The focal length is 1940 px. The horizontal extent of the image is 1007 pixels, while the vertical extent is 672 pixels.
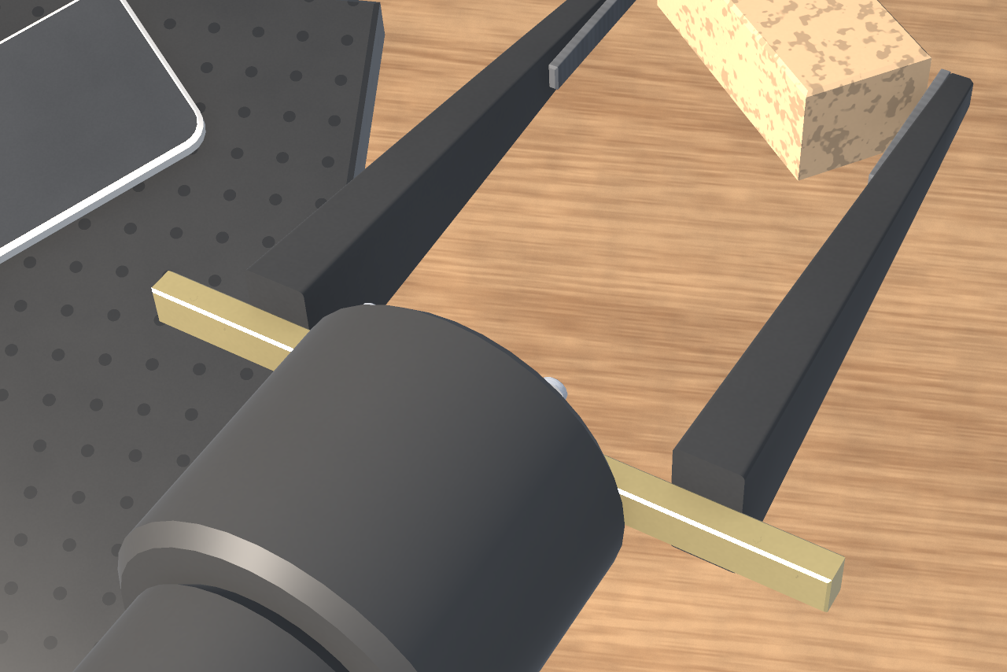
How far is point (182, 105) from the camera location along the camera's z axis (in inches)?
27.77

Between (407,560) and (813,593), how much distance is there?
0.07 meters

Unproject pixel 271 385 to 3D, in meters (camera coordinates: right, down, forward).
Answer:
(-0.037, 0.008, 0.306)

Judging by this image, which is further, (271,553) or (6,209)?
(6,209)

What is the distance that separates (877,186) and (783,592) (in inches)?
3.43

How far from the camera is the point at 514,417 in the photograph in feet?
0.97

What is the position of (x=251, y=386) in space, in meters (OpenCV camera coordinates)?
(-0.088, 0.018, 0.676)

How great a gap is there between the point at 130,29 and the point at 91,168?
2.26 inches

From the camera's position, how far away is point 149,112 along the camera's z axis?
0.70m

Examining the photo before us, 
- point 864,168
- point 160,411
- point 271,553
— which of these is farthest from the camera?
point 864,168

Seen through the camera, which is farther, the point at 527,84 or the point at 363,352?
the point at 527,84

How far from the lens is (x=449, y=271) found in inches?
67.15

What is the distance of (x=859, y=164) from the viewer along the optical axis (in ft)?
5.70

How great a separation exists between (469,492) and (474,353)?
0.078ft

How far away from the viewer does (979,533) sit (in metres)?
1.62

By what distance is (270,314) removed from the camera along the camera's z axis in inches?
13.56

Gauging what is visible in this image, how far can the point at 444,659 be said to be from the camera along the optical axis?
0.912 feet

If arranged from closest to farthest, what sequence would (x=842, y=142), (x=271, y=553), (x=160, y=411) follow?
(x=271, y=553) < (x=842, y=142) < (x=160, y=411)

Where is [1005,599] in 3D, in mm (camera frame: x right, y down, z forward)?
(412, 216, 1598)

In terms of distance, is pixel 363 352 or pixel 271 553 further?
pixel 363 352

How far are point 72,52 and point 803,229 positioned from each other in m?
1.09

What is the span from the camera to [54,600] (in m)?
0.65

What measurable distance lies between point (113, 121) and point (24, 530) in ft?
0.50
